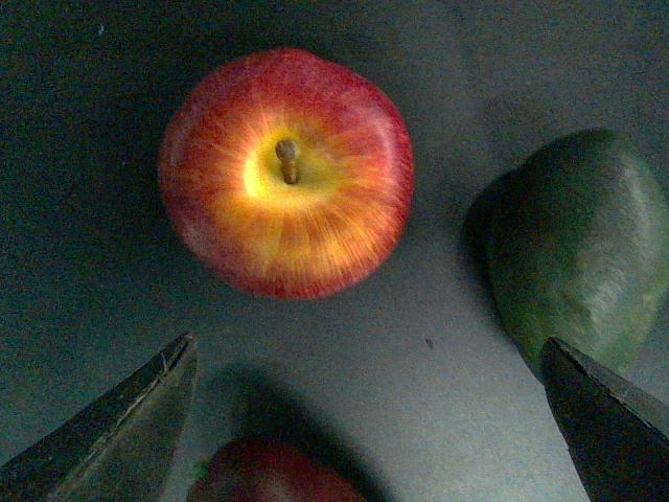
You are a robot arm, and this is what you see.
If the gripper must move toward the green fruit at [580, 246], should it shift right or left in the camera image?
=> Right
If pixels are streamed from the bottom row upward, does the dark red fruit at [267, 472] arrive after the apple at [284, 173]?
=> No
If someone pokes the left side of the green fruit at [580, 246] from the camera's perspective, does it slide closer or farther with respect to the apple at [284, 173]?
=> Farther
